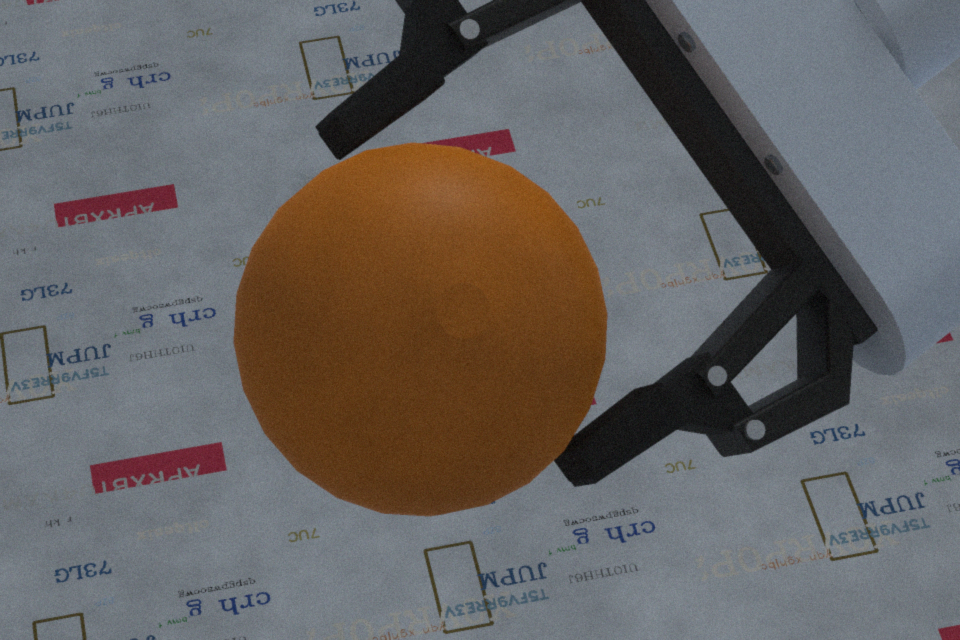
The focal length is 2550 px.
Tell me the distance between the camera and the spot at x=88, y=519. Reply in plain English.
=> The spot at x=88, y=519 is at a depth of 1.7 m.
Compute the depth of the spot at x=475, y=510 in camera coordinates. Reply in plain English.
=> Seen from the camera, the spot at x=475, y=510 lies at a depth of 1.6 m.
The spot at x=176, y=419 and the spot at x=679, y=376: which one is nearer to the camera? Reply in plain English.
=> Looking at the spot at x=176, y=419 and the spot at x=679, y=376, the camera sits closer to the spot at x=679, y=376.
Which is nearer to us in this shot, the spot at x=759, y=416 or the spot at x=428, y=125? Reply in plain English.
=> Between the spot at x=759, y=416 and the spot at x=428, y=125, the one that comes first in depth is the spot at x=759, y=416.
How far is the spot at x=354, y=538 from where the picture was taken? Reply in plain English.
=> The camera sees the spot at x=354, y=538 at a depth of 1.6 m.
